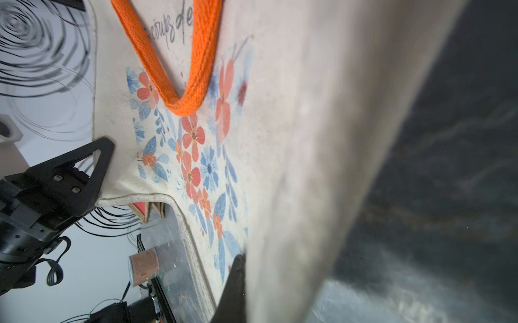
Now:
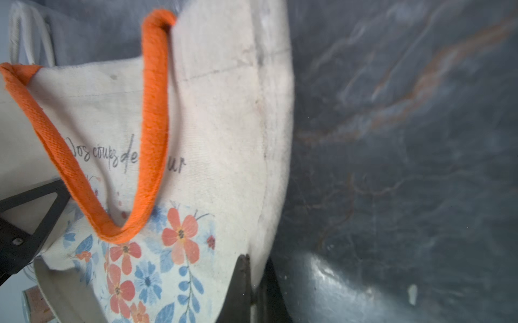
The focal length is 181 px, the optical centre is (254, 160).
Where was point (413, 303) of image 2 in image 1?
out of view
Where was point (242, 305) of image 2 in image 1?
on the gripper
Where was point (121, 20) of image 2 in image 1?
hidden
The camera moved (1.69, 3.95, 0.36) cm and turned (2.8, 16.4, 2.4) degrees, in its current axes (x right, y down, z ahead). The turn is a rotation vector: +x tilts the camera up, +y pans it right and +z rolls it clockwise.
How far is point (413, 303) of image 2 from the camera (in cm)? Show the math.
In image 1: out of view, so can't triangulate
Estimated depth ≈ 8.2 cm
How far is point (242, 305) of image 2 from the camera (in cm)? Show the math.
In image 1: it moves with the camera, so can't triangulate
Estimated depth ≈ 6.2 cm
